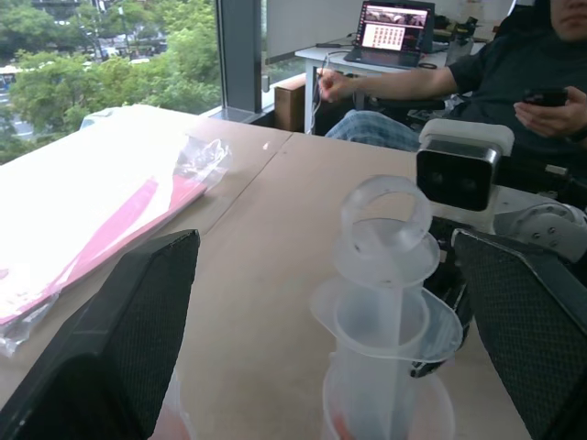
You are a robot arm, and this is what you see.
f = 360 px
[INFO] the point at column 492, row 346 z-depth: 8.1 cm.
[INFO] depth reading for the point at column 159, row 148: 59.2 cm.
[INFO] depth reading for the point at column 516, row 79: 88.6 cm.
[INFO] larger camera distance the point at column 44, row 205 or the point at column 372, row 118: The point at column 372, row 118.
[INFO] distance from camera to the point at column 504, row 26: 91.3 cm.
